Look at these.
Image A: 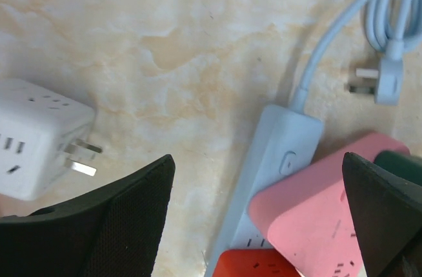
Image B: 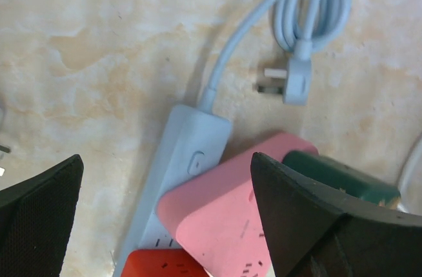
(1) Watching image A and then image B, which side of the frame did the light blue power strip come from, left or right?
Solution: Right
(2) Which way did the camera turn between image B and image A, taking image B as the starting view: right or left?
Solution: Left
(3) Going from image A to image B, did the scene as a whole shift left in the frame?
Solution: Yes
